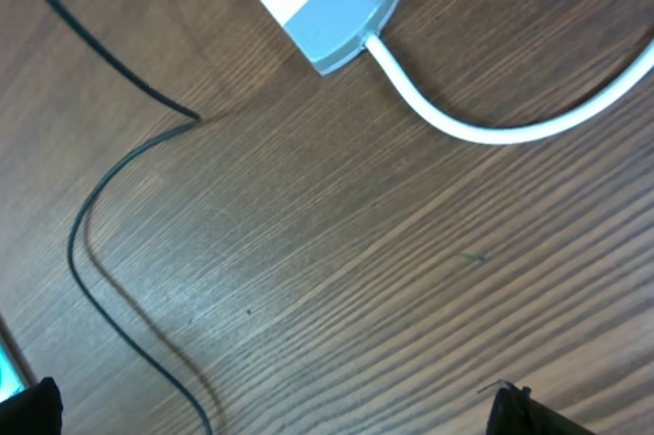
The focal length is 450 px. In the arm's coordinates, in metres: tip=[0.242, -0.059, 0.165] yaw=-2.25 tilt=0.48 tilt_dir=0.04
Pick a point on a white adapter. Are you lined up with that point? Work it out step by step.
White adapter: pixel (330, 26)
Spot straight below the gripper: (374, 283)
Offset right in the image ≈ -0.023 m
Offset up in the image ≈ 0.141 m
Image right, in the arm's axes = (cos(yaw), sin(yaw)) = (cos(-2.25), sin(-2.25)) = (-0.628, -0.778)
Image up, in the arm's axes = (-sin(yaw), cos(yaw)) = (0.778, -0.628)
Move = offset right × image right + offset up × image up = -0.023 × (-0.628, -0.778) + 0.141 × (0.778, -0.628) = (0.124, -0.071) m
Target = tip + move = (0.242, -0.059) + (0.124, -0.071) = (0.366, -0.130) m
Length of the move = √(0.124² + (-0.071)²) = 0.143 m
Lined up (within 0.02 m)? 0.143 ≥ 0.02, so no
